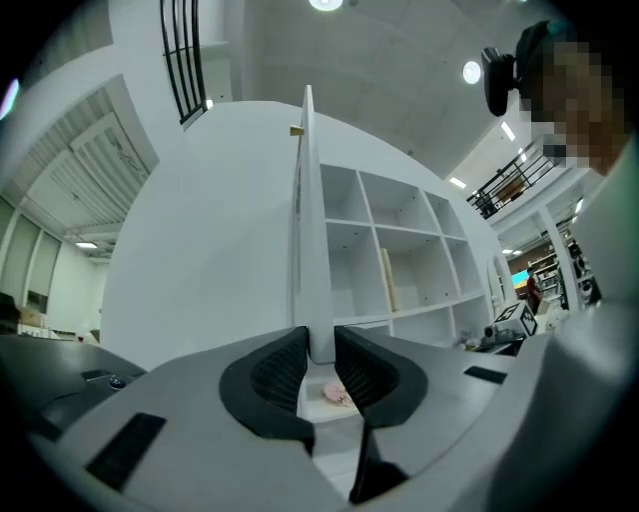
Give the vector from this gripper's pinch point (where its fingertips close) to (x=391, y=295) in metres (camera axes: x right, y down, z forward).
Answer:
(0.230, 0.079, 0.349)

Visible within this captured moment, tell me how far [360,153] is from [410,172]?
1.976 ft

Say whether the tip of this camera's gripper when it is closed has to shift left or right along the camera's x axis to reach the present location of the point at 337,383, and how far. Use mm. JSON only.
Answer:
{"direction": "right", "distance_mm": 47}

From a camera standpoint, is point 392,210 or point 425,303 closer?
point 425,303

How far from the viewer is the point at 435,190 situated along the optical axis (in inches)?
53.45

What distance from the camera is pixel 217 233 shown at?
2.187 ft

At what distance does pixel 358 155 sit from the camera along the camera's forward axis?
1214mm

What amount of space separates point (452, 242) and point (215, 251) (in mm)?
1261

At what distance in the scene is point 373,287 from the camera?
0.512 metres

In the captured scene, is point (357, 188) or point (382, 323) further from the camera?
point (357, 188)

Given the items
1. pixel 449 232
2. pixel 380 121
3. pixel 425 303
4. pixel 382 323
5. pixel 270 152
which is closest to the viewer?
pixel 382 323

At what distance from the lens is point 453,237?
65.2 centimetres

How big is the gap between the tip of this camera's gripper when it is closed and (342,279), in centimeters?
58.8

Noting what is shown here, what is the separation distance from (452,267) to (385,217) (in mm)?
500

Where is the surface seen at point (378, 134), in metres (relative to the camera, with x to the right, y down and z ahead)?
(1.693, -3.444, 3.451)

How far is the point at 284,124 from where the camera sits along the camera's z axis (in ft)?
3.963

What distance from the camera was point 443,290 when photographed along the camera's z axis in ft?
1.943

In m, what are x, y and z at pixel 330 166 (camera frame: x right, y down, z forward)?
(0.053, -0.412, 0.638)

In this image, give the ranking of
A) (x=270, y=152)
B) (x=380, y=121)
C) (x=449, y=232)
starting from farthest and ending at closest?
(x=380, y=121), (x=270, y=152), (x=449, y=232)

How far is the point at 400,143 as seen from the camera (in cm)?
359.0

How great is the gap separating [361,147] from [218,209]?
142.5 centimetres

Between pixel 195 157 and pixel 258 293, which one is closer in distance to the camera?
pixel 258 293

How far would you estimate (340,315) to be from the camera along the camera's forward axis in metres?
0.622

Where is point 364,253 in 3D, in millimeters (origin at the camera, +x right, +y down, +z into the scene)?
(180, -7, 582)

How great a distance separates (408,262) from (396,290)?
0.673 feet

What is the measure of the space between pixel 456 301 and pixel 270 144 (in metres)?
1.561

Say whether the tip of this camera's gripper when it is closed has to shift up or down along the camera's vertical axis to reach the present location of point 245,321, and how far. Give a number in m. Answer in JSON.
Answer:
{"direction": "down", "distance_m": 0.218}
